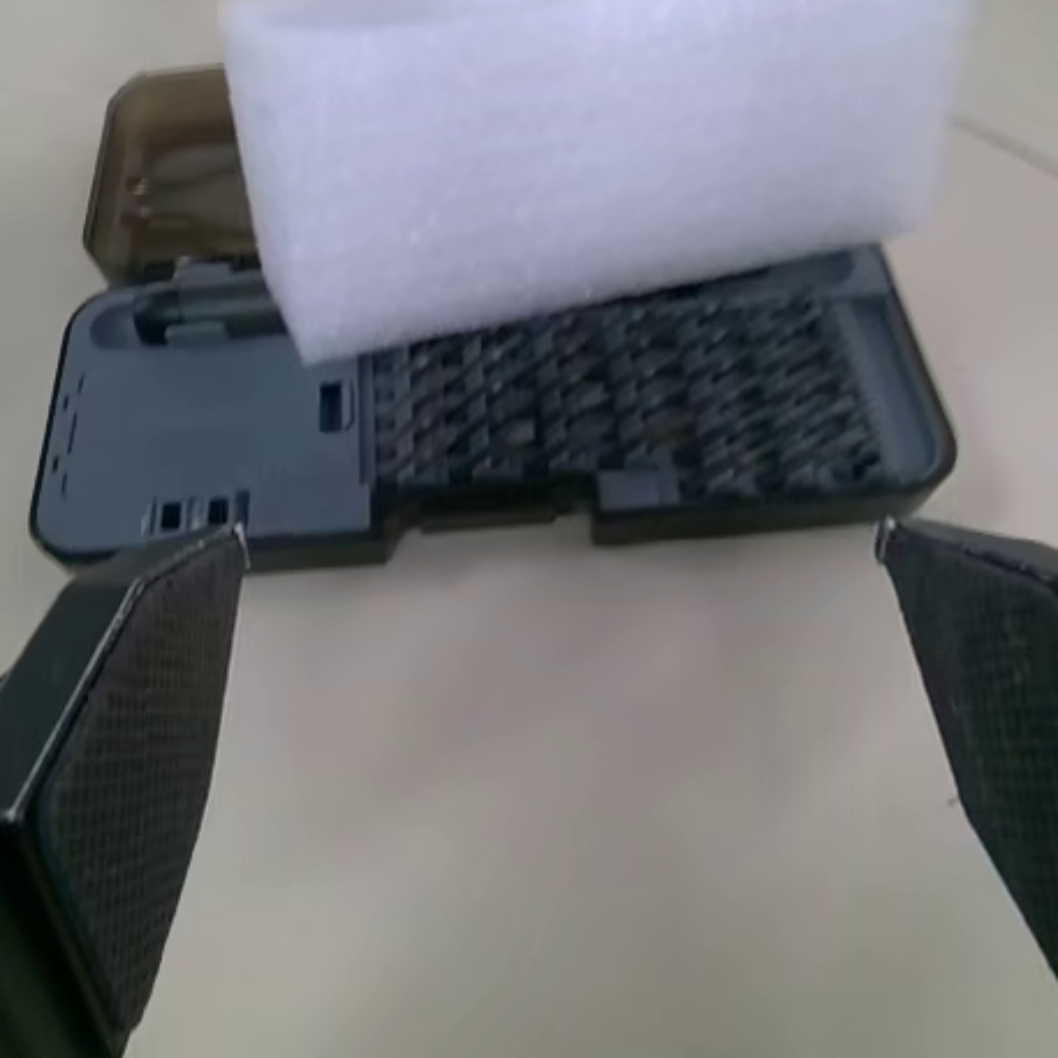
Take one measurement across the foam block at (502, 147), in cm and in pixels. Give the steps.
Actual size ~ 15.5 cm
Edge pixels: (249, 184), (952, 83)
Size in pixels = sqrt((952 - 249)**2 + (184 - 83)**2) = 710 px
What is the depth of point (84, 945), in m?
0.061
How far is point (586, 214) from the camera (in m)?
0.195
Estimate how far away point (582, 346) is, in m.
0.221
